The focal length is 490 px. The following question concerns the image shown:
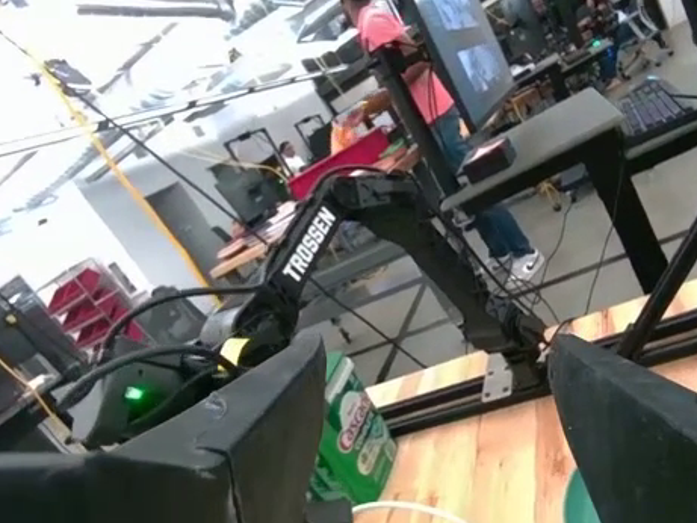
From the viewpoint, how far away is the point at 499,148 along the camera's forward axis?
1174 millimetres

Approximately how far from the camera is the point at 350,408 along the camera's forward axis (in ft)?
2.437

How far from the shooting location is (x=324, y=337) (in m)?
3.761

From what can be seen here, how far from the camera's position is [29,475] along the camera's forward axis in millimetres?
38

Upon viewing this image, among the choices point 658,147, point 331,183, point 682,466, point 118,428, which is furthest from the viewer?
point 658,147

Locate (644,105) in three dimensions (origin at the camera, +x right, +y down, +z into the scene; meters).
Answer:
(0.742, -0.394, 1.154)

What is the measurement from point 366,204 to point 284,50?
5354 millimetres

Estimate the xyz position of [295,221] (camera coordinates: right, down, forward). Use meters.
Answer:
(-0.053, -0.042, 0.522)

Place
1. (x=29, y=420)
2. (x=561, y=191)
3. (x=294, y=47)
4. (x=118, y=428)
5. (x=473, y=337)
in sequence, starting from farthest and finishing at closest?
(x=294, y=47)
(x=561, y=191)
(x=29, y=420)
(x=473, y=337)
(x=118, y=428)

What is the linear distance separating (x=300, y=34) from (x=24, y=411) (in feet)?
14.290

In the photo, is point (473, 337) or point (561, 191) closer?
point (473, 337)

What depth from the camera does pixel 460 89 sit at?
1.032 m

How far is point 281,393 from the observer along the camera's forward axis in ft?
0.248

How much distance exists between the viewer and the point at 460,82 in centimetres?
104.9

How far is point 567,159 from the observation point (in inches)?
41.99

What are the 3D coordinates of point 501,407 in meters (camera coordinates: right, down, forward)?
(0.240, 0.229, 0.743)

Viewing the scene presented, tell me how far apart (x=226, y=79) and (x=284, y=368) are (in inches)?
232.70

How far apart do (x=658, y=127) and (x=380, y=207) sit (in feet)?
2.629

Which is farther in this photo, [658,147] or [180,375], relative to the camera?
[658,147]

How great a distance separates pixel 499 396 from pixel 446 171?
671 mm

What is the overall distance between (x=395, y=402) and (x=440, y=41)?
754mm

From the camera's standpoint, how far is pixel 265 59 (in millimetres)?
5428

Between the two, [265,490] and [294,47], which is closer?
[265,490]
